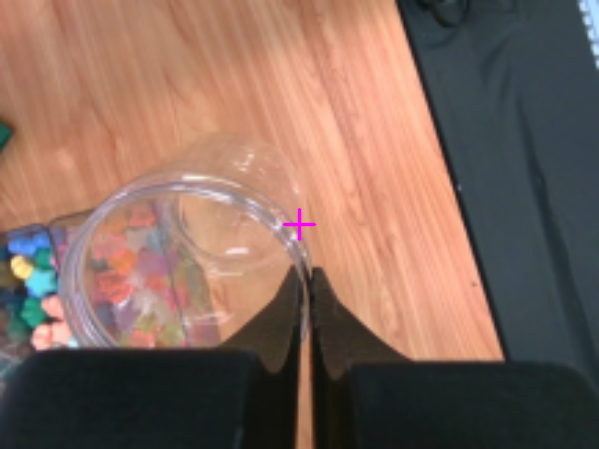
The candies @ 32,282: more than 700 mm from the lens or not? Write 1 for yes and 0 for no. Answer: 0
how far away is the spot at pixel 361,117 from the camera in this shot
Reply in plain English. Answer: 312 mm from the camera.
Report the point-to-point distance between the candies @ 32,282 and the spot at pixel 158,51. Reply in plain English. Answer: My estimate is 212 mm.
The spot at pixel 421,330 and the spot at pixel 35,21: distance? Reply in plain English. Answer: ~405 mm
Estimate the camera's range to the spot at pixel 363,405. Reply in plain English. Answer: Close to 32 mm.
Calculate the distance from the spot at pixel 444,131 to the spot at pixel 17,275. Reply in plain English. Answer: Roughly 360 mm.
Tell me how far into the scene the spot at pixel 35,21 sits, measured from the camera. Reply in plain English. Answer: That's 338 mm.
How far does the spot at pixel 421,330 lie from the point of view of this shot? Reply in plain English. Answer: Somewhere near 318 mm.
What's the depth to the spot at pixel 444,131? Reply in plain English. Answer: About 303 mm from the camera.
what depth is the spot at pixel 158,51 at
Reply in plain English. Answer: Roughly 328 mm.
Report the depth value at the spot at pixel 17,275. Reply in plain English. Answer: I'd estimate 334 mm.
